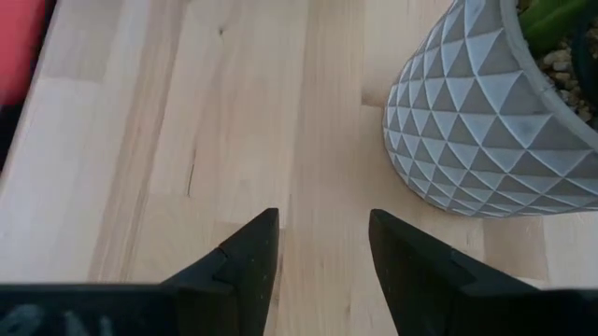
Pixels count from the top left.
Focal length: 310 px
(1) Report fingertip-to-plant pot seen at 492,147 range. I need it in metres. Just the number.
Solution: 0.080
